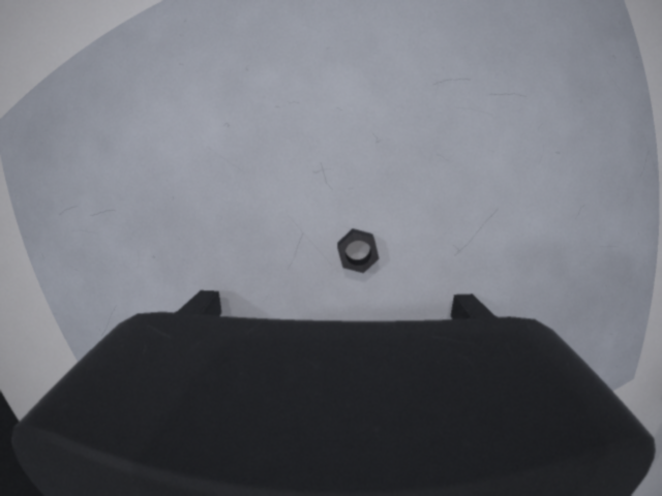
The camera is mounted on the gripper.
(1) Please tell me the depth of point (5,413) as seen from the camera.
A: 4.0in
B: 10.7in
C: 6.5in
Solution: B
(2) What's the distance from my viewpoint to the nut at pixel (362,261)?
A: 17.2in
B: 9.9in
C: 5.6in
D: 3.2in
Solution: C
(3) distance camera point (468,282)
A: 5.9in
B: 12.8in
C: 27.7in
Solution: A
